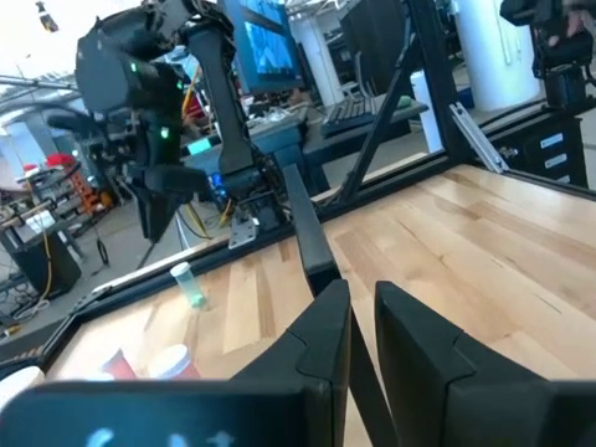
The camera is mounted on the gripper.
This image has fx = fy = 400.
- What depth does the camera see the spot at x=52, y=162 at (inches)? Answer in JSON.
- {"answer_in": 171.4}
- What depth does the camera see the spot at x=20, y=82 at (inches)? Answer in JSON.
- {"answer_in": 165.7}
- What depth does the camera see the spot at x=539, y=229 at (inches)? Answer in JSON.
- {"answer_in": 16.5}
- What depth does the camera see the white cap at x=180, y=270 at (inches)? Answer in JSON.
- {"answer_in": 22.8}
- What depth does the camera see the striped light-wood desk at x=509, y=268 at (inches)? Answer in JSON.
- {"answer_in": 14.8}
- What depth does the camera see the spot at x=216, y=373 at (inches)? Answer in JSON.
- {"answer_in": 16.2}
